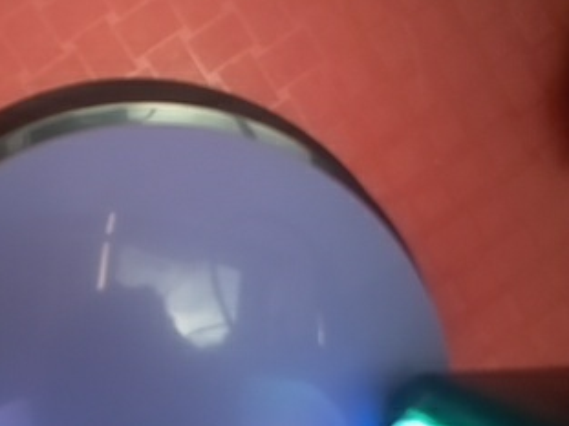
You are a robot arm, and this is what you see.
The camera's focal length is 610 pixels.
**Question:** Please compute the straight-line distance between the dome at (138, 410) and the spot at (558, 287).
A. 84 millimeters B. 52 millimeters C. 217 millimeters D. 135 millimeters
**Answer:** A

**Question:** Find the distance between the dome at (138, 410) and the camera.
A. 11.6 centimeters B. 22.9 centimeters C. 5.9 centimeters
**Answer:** C

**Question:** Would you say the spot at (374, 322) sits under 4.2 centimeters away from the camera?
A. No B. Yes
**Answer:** A

